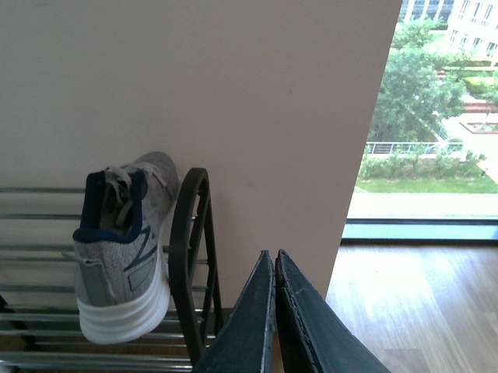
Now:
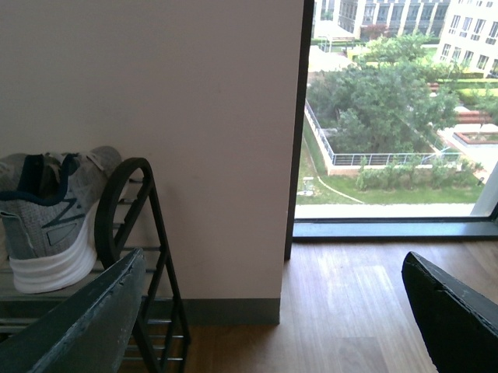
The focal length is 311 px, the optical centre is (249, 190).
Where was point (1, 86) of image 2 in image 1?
out of view
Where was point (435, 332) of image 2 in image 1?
on the gripper
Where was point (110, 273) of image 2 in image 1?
on the gripper
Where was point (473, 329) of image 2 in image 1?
on the gripper
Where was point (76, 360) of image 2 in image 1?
on the gripper
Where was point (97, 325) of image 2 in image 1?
on the gripper
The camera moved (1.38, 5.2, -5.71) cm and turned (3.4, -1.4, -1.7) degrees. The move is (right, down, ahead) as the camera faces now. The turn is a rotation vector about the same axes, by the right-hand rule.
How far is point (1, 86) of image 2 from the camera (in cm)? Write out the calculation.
In image 1: out of view, so can't triangulate
Depth by eye ≈ 47.1 cm
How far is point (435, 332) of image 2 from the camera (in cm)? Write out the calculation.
In image 1: it moves with the camera, so can't triangulate
Depth by eye ≈ 8.1 cm
